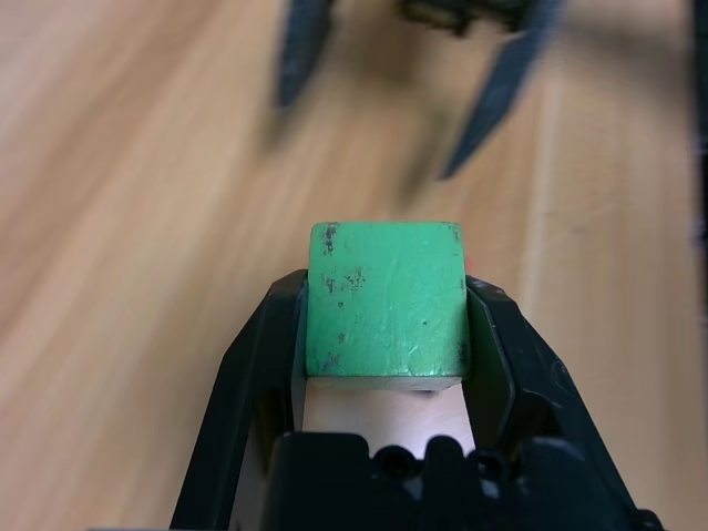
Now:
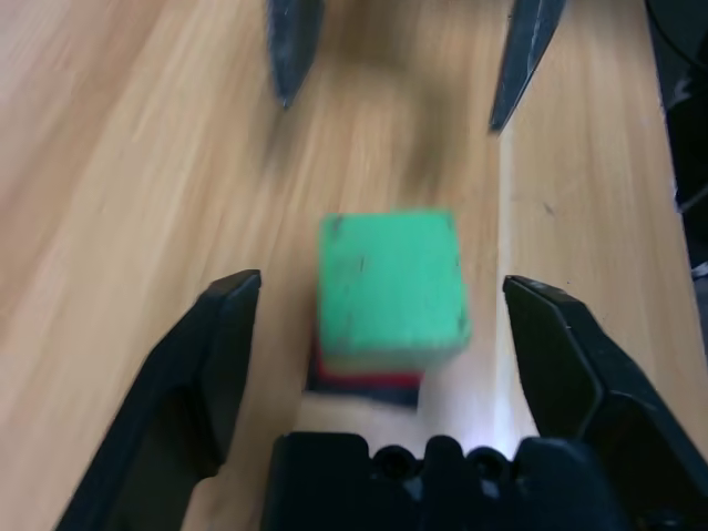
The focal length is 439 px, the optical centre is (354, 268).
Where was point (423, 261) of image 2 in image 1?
moved
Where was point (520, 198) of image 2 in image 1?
[552, 215]
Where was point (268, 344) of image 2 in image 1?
hidden
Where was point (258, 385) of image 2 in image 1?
hidden
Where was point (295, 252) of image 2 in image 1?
hidden
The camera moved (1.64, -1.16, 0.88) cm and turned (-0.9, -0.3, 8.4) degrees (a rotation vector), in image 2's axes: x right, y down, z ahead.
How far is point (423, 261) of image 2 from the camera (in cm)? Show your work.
In image 1: it moved, so can't triangulate
Depth ≈ 12.2 cm
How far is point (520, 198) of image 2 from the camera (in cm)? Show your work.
In image 1: (552, 215)
Lens distortion: small
Without the rotation = (552, 215) rotated by (0.9, 0.3, -8.4) degrees = (545, 179)
Shift in x = 545 − 520 = 25 px
Pixels from centre = 545 − 354 = 191 px
Depth = (focal length × move right − pixels from centre × move ahead) / shift = (439 × 1.64 − 191 × 0.88) / 25 = (719.96 − 168.08) / 25 = 551.88 / 25 = 22.1 cm
